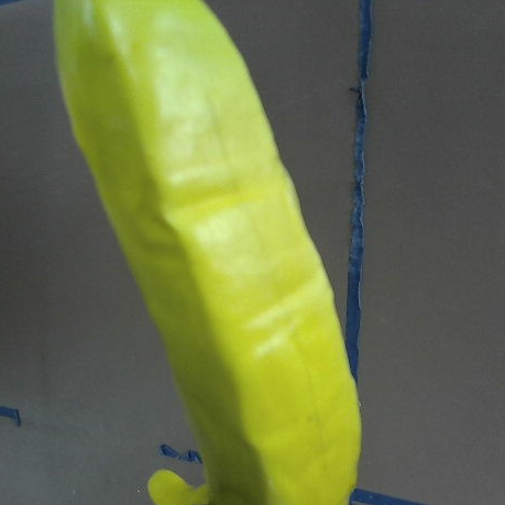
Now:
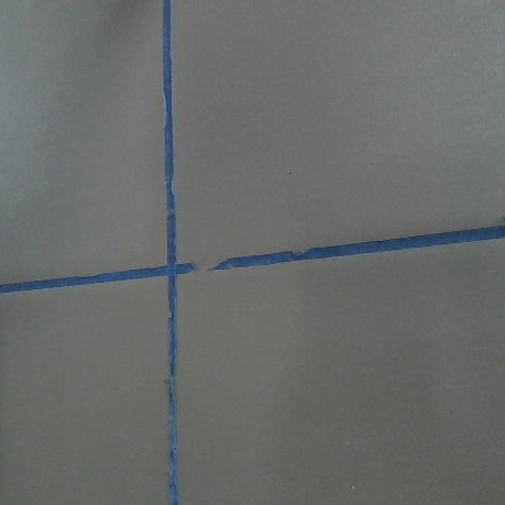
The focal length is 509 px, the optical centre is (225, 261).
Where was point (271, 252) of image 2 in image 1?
out of view
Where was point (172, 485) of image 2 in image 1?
[355, 227]
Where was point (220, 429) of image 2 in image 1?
[436, 151]
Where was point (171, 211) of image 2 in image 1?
out of view
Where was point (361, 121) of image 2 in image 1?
out of view
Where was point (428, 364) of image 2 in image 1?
out of view
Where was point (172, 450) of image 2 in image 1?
[357, 182]
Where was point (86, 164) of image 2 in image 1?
out of view
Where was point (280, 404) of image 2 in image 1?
out of view
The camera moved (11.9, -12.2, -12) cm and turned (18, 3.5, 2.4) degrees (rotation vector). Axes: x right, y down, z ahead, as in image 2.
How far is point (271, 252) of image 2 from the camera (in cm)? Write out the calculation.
Same point in image 1: out of view, so can't triangulate
Depth by eye ≈ 47.4 cm
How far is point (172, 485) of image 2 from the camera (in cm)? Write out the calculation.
Same point in image 1: (355, 227)
Lens distortion: small
Corrected for the turn = (355, 227) rotated by (-18, -3.5, -2.4) degrees = (327, 384)
Parallax in x = 327 − 172 = 155 px
Pixels from centre = 327 − 225 = 102 px
Depth = (focal length × move right − pixels from centre × move ahead) ÷ parallax = (509 × 11.9 − 102 × (-12)) ÷ 155 = (6057.1 − (-1224)) ÷ 155 = 7281.1 ÷ 155 = 47.0 cm
